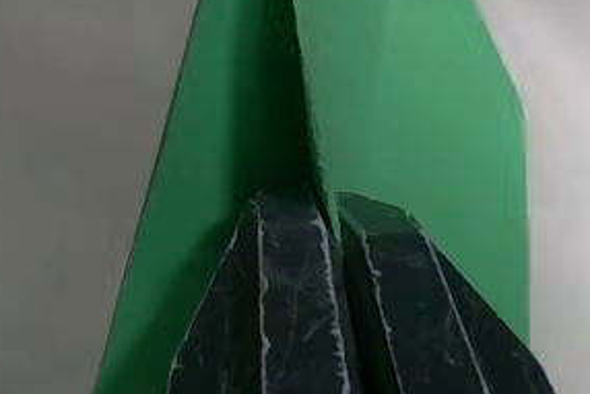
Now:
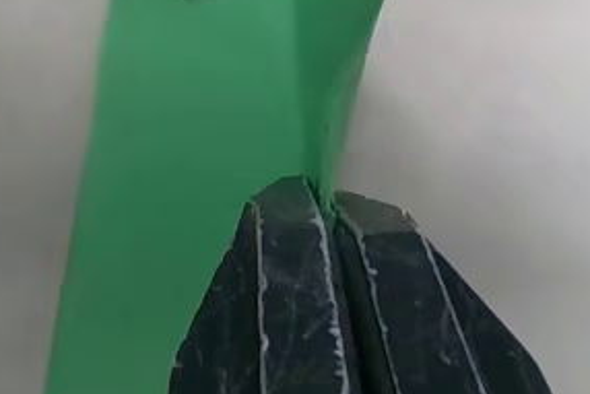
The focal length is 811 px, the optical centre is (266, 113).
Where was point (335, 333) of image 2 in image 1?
on the gripper
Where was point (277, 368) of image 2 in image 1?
on the gripper
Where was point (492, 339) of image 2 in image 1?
on the gripper
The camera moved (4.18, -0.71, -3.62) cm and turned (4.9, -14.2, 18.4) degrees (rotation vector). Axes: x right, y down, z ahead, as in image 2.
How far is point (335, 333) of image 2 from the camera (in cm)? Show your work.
Same point in image 1: it moves with the camera, so can't triangulate
Depth by eye: about 6.6 cm
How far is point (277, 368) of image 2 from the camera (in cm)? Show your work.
Same point in image 1: it moves with the camera, so can't triangulate
Depth by eye: about 6.3 cm
